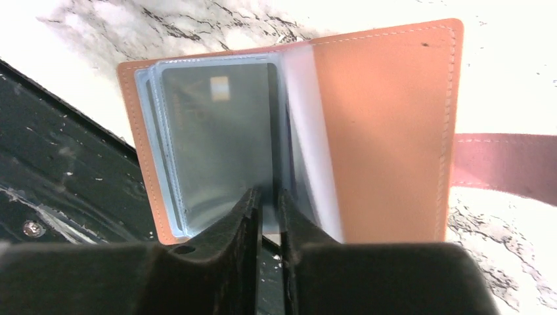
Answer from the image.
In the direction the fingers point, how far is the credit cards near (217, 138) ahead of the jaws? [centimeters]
2.2
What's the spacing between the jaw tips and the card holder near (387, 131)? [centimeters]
6.9
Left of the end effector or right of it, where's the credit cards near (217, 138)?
left
